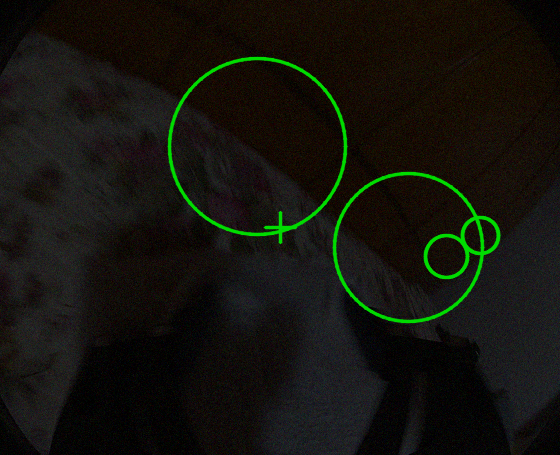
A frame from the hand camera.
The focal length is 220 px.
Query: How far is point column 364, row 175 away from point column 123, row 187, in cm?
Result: 48.3cm.
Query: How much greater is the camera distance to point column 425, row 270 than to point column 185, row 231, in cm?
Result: 68.3cm.
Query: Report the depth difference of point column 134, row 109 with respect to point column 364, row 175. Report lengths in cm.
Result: -30.5cm.
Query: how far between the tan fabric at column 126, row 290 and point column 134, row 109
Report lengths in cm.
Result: 20.4cm.
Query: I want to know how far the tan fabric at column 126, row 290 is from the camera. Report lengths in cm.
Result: 9.7cm.
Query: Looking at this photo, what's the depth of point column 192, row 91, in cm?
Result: 31.1cm.
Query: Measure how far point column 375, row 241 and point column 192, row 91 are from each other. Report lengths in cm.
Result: 66.2cm.
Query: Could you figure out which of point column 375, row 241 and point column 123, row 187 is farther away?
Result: Point column 375, row 241.
